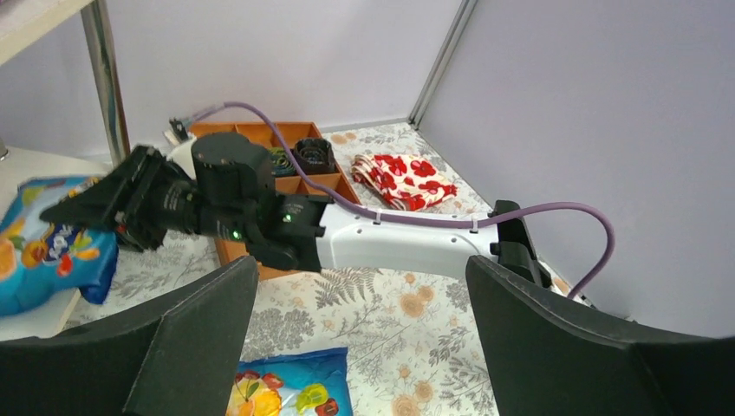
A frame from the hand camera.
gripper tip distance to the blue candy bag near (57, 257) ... 36.8 cm
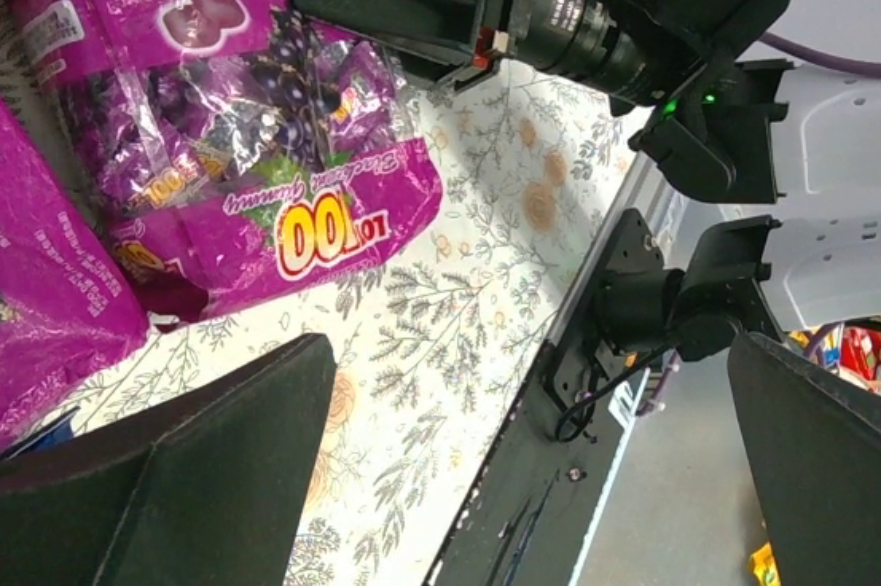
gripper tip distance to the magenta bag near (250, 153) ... 16.8 cm
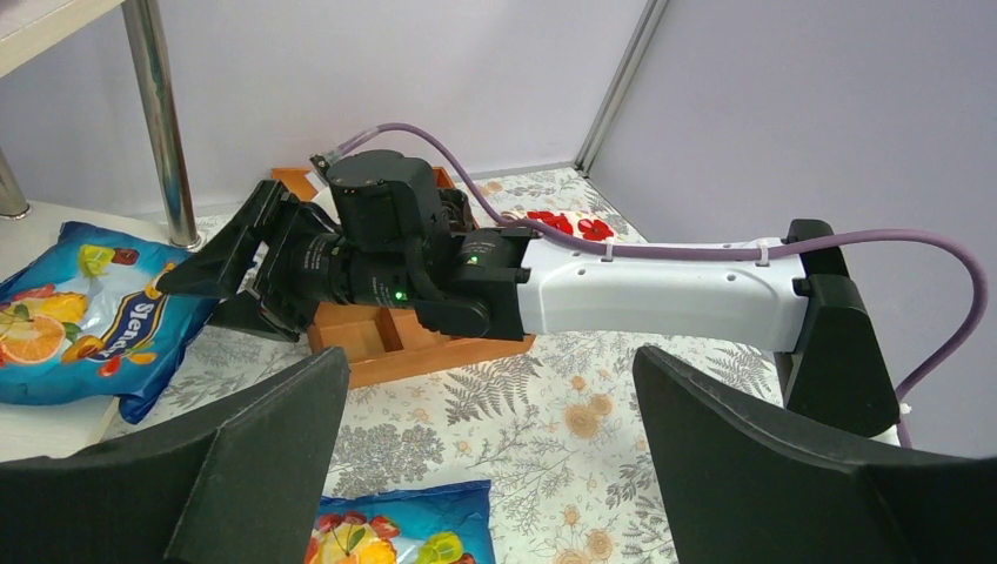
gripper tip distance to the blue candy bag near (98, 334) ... 41.2 cm
